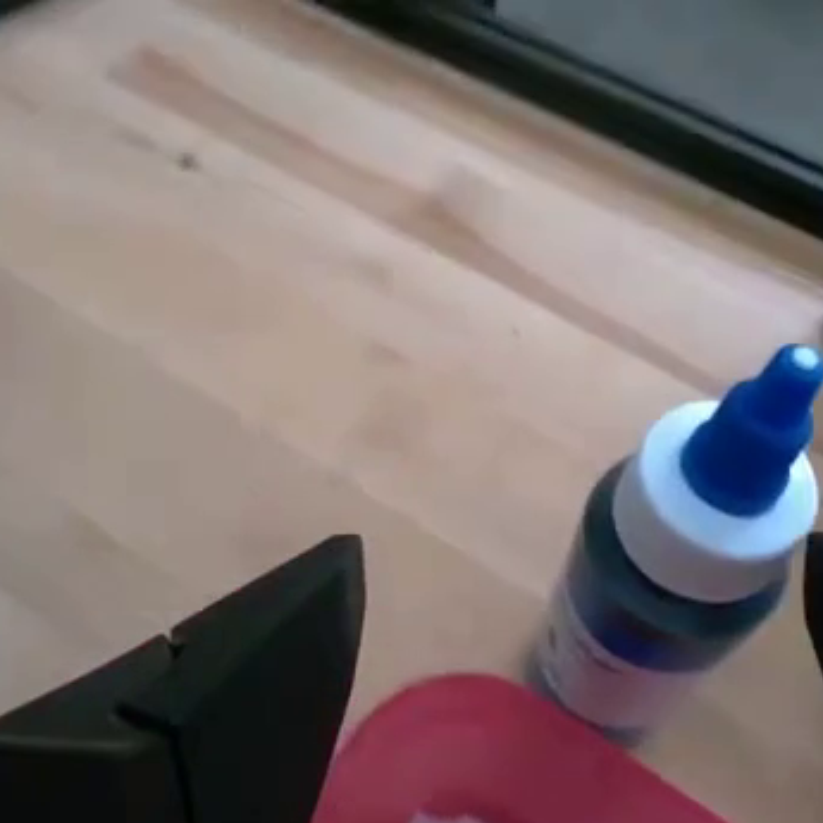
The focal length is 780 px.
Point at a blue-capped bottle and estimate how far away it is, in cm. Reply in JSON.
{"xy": [702, 509], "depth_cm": 10.6}
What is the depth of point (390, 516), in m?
0.205
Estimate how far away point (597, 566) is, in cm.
12.3
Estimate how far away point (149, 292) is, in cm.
23.7
